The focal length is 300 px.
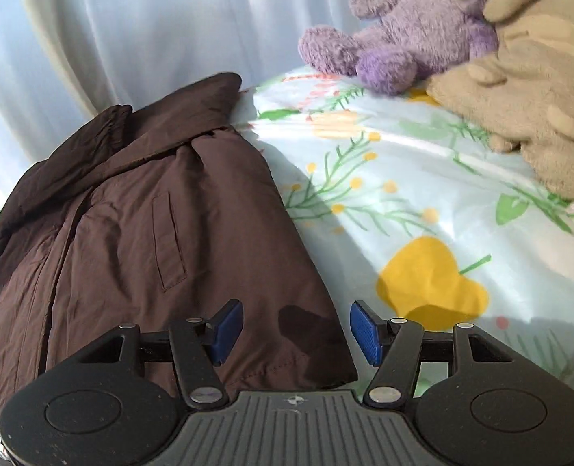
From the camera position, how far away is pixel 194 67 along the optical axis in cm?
57.1

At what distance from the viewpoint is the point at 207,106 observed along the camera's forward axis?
377mm

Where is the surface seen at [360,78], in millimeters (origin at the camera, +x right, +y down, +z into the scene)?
(97, -207, 356)

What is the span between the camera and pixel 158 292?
0.192 m

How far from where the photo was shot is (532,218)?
0.541 feet

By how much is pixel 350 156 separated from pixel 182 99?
0.960ft

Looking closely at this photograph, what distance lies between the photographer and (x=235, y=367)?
0.153 metres

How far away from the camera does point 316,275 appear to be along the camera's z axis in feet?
0.602

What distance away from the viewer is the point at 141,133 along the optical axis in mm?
388

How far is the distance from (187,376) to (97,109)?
2.417 feet

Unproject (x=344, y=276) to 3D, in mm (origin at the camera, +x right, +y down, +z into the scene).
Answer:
(38, 29, 197)

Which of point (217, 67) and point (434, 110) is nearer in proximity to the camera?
point (434, 110)

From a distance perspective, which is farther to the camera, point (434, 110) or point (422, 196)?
point (434, 110)

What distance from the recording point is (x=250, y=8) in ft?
1.627

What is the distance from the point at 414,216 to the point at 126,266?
0.227 m

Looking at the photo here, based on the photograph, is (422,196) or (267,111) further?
(267,111)

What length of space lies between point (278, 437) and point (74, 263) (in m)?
0.287
